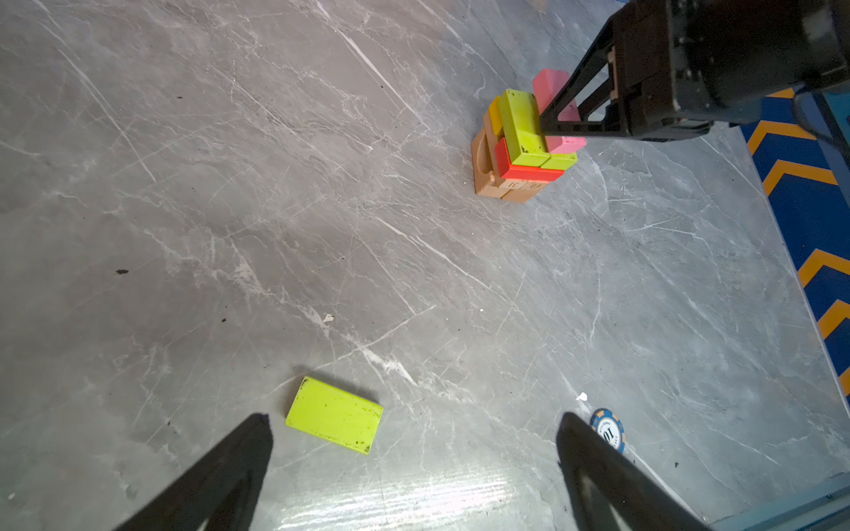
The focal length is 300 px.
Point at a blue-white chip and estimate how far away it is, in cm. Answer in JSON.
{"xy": [606, 423], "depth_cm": 28.4}
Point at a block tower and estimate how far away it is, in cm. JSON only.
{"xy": [520, 159], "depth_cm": 24.7}
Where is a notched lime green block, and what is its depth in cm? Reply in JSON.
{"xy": [329, 413], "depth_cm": 20.3}
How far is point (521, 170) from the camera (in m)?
0.259
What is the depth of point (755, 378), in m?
0.372
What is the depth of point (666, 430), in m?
0.308
